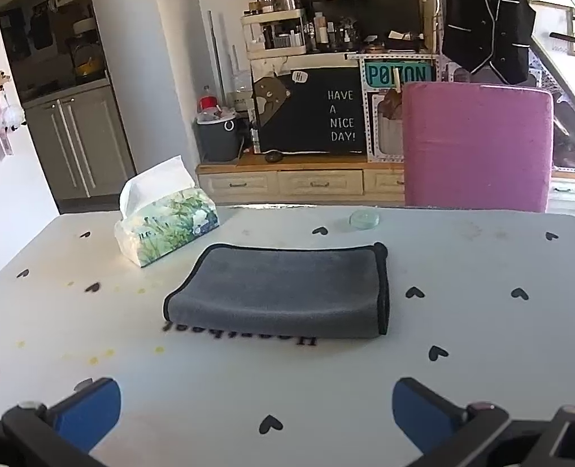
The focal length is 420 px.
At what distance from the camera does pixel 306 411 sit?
1.350 feet

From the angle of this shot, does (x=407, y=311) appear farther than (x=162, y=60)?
No

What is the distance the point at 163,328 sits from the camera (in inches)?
21.65

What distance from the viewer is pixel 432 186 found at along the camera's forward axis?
1888mm

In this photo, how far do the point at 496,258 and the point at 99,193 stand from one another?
2707 mm

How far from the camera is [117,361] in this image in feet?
1.64

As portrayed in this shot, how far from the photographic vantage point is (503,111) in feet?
5.54

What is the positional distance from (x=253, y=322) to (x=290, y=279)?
10.0cm

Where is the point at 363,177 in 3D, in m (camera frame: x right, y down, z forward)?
(0.412, -0.309, 2.245)

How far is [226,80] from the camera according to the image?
257.5 cm

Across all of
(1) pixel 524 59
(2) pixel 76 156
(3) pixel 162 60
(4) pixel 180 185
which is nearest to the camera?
(4) pixel 180 185

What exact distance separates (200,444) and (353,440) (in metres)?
0.16

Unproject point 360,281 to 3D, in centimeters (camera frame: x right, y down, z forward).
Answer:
(10.0, 6.4, 56.5)

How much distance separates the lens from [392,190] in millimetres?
2245

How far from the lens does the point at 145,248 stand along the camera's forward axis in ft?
2.20

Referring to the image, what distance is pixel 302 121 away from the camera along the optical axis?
2255 millimetres

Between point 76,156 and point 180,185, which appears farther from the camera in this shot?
point 76,156

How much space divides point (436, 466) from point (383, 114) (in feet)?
7.03

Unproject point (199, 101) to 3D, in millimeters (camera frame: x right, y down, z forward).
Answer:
(-527, -821, 2459)

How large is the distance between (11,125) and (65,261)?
2.508ft

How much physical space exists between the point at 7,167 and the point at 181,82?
4.251 feet

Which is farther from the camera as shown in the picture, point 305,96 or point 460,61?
point 305,96

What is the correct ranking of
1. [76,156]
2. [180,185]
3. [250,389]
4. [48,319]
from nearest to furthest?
[250,389] → [48,319] → [180,185] → [76,156]
